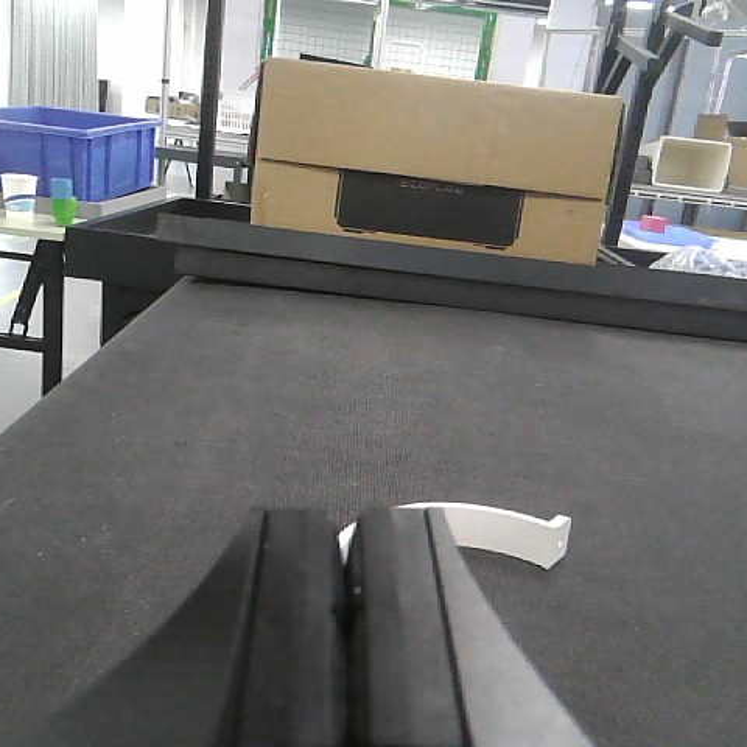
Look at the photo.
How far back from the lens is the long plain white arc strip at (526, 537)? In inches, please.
16.7 in
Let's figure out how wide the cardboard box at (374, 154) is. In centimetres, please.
21.1 cm
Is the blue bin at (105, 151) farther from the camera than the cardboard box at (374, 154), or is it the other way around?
The blue bin
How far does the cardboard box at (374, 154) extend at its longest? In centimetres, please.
44.7 cm
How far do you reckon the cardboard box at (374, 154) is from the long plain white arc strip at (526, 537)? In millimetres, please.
638 mm
